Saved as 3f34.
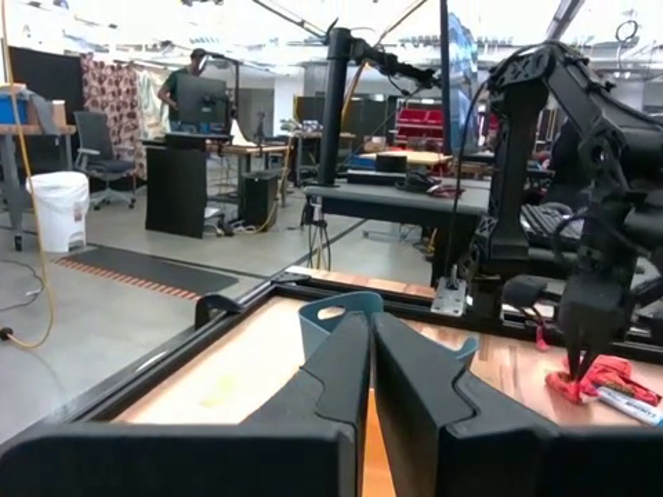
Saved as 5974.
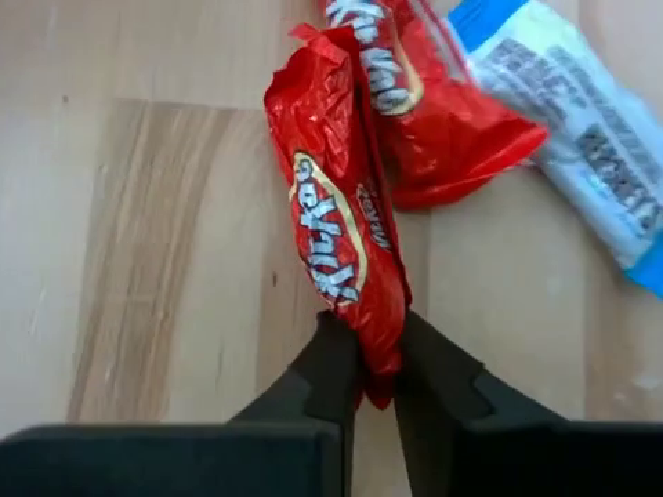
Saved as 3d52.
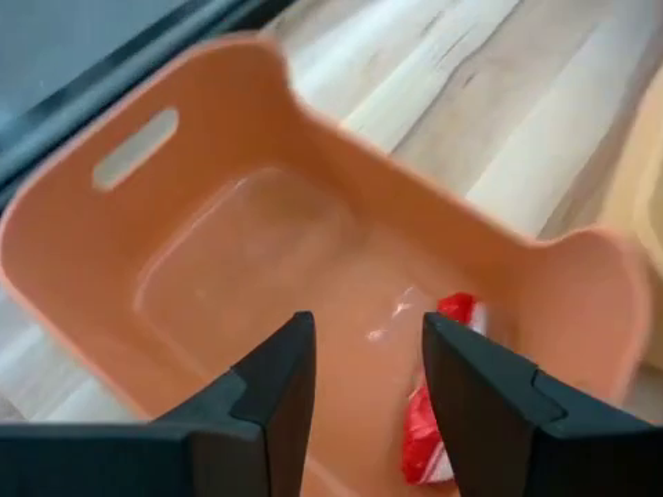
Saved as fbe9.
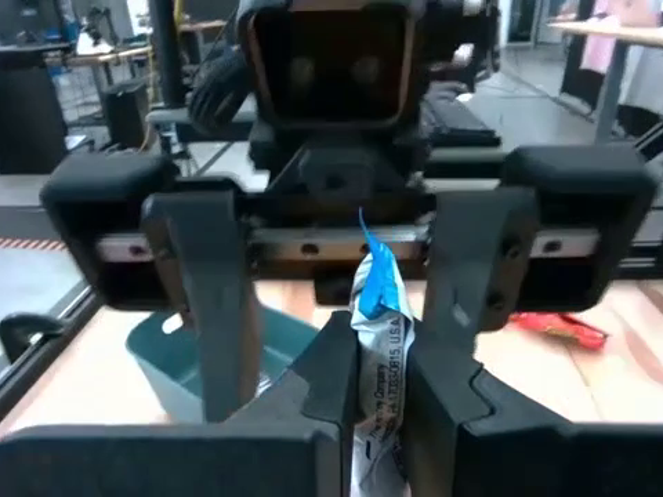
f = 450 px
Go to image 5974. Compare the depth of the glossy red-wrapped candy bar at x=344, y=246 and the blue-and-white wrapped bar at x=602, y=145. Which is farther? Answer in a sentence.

I think the blue-and-white wrapped bar.

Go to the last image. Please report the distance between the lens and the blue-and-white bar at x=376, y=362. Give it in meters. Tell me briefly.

Roughly 0.09 metres from the viewpoint.

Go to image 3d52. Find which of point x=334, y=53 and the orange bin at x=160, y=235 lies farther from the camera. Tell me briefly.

point x=334, y=53

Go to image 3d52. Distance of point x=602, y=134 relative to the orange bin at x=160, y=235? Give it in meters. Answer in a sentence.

It's about 0.26 metres.

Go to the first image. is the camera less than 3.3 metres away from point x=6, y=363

Yep

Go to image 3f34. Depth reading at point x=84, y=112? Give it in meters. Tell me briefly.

5.13 metres from the camera.

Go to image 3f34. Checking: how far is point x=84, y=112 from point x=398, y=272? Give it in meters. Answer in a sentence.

My estimate is 4.16 metres.

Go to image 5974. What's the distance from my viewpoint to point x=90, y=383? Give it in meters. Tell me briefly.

0.11 metres, roughly.

